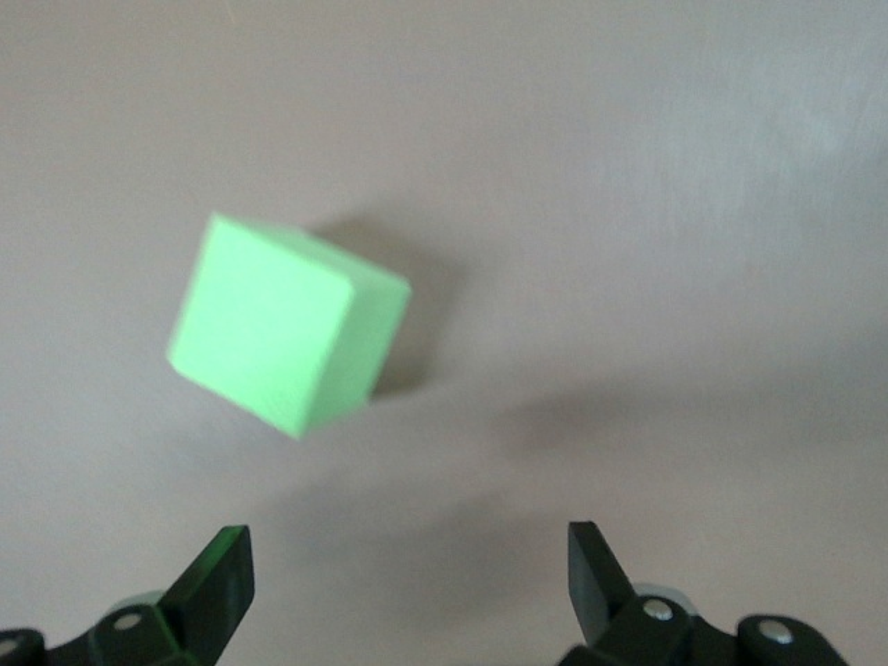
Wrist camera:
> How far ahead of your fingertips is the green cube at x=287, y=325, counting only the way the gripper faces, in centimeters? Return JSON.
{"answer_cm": 2.1}
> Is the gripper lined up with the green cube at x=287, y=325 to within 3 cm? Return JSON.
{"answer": false}
